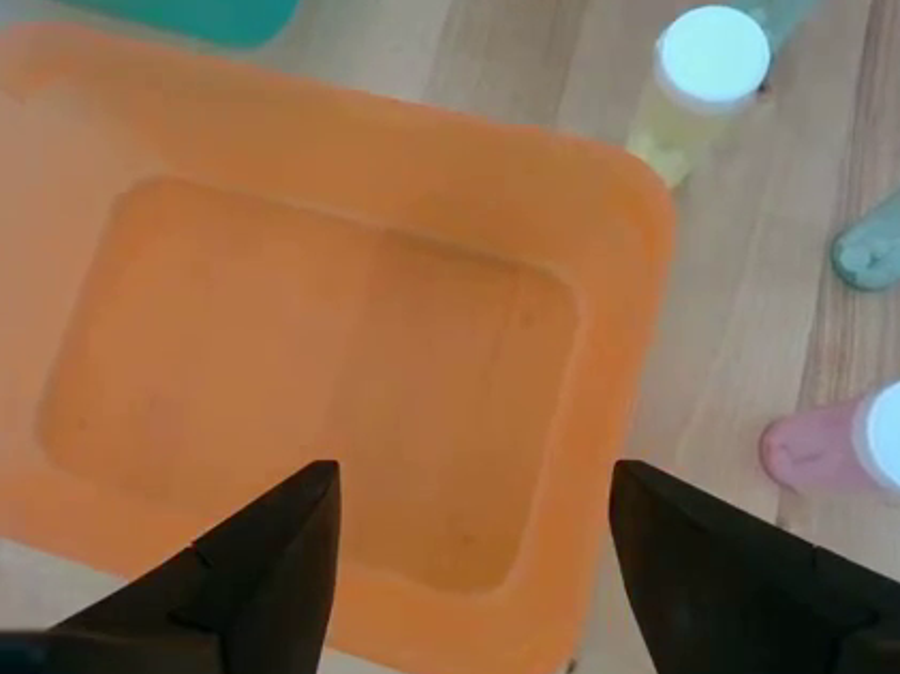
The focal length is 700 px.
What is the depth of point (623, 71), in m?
0.24
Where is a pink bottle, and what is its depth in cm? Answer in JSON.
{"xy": [898, 439], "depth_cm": 15.3}
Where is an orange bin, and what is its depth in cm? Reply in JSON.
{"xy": [246, 272], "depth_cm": 23.6}
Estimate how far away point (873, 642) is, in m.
0.06
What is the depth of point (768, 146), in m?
0.23
